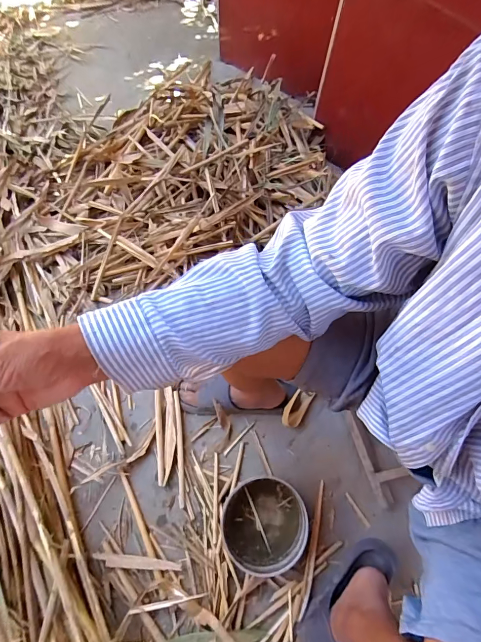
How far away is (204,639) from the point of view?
67.8 cm

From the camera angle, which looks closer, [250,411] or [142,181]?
[250,411]

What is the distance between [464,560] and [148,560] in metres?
0.575

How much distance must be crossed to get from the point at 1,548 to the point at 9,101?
4.790 feet

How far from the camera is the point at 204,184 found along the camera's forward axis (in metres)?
0.965

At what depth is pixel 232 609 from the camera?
696 millimetres

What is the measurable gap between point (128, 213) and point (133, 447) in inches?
23.60

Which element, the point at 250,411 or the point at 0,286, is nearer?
the point at 250,411

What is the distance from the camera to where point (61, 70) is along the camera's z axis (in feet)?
4.894

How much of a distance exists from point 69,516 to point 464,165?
811mm

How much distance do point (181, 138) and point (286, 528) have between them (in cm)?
104.8

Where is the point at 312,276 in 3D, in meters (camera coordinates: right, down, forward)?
(0.067, -0.042, 0.332)

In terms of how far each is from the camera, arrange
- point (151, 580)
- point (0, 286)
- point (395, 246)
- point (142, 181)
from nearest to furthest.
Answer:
point (395, 246) < point (151, 580) < point (0, 286) < point (142, 181)

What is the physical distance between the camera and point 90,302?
954 millimetres

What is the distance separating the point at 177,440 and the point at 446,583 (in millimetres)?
551

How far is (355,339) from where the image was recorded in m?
0.452

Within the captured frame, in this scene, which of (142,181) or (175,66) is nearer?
(142,181)

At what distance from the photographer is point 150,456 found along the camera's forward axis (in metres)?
0.812

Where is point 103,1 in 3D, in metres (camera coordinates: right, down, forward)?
(-0.683, -1.594, 1.760)

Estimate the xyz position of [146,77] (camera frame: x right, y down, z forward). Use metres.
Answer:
(-0.369, -0.965, 1.406)

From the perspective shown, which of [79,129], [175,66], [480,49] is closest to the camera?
[480,49]

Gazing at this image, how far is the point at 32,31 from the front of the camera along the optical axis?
1622 millimetres

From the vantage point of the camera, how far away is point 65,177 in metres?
1.167
